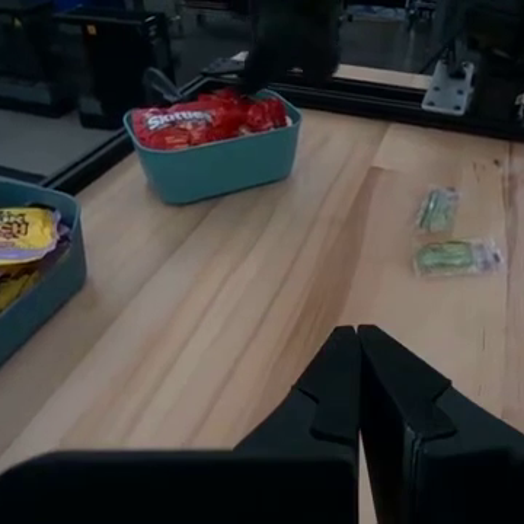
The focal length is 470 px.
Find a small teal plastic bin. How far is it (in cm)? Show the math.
Location: (204, 172)
Edges: (140, 161), (298, 135)
Size in pixels = √((298 - 140)² + (161 - 135)²) = 160 px
True size ≈ 14.1 cm
Depth = focal length · true size / size in pixels = 470 · 14.1 / 160 = 41.4 cm
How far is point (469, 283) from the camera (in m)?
0.361
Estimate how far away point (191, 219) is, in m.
0.414
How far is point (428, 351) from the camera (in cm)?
30.8
